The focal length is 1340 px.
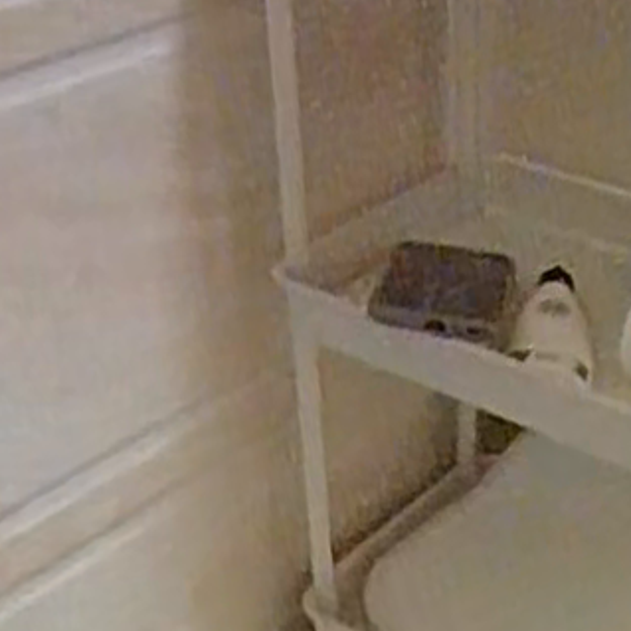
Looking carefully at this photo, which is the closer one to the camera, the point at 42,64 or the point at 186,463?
the point at 42,64

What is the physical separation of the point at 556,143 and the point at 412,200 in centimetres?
11.9

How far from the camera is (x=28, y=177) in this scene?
0.735m

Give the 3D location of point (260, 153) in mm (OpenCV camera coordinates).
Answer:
(-35, -106, 880)

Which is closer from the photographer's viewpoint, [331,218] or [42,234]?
[42,234]

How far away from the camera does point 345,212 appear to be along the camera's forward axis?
3.069 feet

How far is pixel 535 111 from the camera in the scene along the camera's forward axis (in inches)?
32.79

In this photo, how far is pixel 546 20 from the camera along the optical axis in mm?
730

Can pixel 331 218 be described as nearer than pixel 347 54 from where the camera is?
No

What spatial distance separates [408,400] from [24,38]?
46.6 cm

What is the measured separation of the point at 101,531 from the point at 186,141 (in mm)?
249

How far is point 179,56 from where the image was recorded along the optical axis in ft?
2.611

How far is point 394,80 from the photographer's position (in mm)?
853

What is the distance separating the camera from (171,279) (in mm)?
843

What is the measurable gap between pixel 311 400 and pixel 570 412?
236 mm

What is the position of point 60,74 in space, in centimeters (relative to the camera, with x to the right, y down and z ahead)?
(-13.3, -12.7, 72.0)

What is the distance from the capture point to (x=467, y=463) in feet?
3.494

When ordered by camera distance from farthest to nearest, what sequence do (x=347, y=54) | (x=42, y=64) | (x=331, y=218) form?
1. (x=331, y=218)
2. (x=347, y=54)
3. (x=42, y=64)

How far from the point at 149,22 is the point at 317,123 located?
0.522 feet

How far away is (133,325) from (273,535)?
0.223 m

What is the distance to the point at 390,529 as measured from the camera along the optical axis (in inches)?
41.06

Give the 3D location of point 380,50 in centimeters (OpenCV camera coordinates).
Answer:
(4.1, -16.4, 82.7)

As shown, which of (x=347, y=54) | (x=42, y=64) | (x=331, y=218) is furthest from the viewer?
(x=331, y=218)
